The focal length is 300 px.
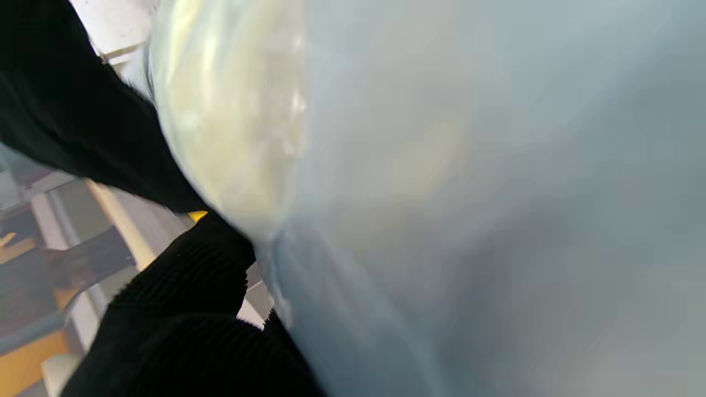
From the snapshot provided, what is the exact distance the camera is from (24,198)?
594 mm

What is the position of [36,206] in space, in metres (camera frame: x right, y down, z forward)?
(-0.605, -0.004, 0.579)

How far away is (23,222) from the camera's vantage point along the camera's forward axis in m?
0.548

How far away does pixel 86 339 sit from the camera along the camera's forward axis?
40.9cm

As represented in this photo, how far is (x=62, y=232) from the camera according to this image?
0.536m

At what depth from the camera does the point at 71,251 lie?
0.508m

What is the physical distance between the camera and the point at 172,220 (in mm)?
576

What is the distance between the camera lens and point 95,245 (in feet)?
1.709

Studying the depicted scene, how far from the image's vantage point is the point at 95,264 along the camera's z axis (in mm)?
494

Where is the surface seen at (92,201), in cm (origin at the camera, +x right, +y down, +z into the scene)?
(-50.7, -1.4, 59.9)

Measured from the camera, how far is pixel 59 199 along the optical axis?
0.598m

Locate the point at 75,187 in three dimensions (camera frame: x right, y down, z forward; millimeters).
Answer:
(-567, -43, 625)
